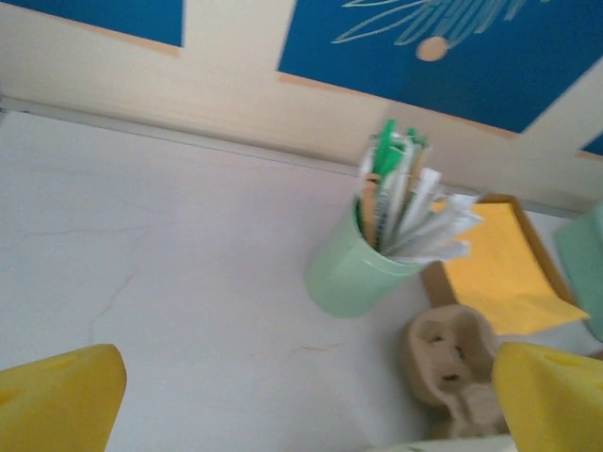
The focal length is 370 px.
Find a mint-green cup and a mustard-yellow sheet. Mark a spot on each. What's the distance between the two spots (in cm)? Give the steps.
Mint-green cup: pixel (349, 277), depth ≈ 39.9 cm
Mustard-yellow sheet: pixel (501, 282), depth ≈ 54.5 cm
Difference in the image plane ≈ 24.7 cm
Depth difference = 54.5 - 39.9 = 14.6 cm
Total distance = √(difference in the image plane² + depth difference²) = √(24.7² + 14.6²) = 28.7 cm
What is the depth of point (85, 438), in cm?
8.0
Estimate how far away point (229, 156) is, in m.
0.569
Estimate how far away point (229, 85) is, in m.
0.522
